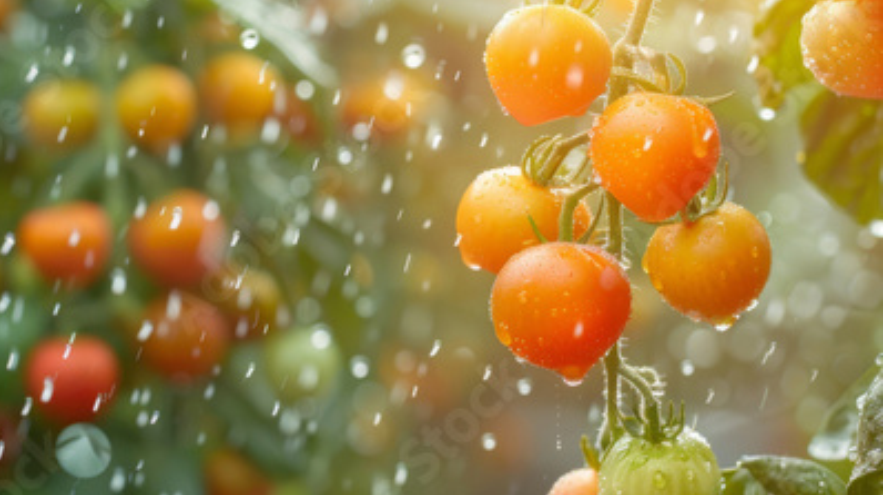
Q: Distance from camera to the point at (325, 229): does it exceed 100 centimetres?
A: no
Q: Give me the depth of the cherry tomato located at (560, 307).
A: 38.3 centimetres
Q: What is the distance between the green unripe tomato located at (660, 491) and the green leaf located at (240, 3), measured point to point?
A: 31.8 centimetres
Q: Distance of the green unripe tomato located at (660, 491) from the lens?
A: 38.9 centimetres
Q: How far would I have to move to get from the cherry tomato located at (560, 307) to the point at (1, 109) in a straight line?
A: 39.4 centimetres
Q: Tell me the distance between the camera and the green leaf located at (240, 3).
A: 65.8 centimetres
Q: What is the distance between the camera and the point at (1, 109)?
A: 72.8 centimetres
